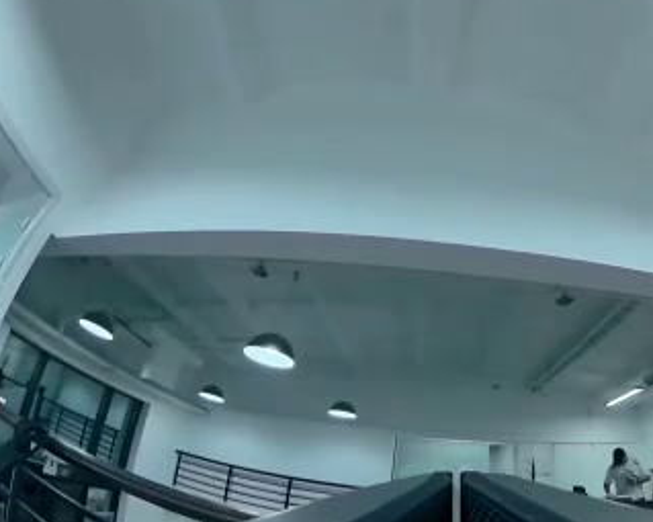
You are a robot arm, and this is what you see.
> Check which of the spot at pixel (254, 328) and the spot at pixel (281, 113) is farther from the camera. Answer in a sentence.
When the spot at pixel (254, 328) and the spot at pixel (281, 113) are compared by camera distance, the farther is the spot at pixel (254, 328).
> So which is further, the spot at pixel (559, 445) or the spot at pixel (279, 134)? Answer in a sentence.
Given the spot at pixel (559, 445) and the spot at pixel (279, 134), the farther one from the lens is the spot at pixel (559, 445).
> What's the distance from my viewpoint to the spot at pixel (201, 467)? [m] Answer in a sentence.
The spot at pixel (201, 467) appears at a camera distance of 7.49 metres.
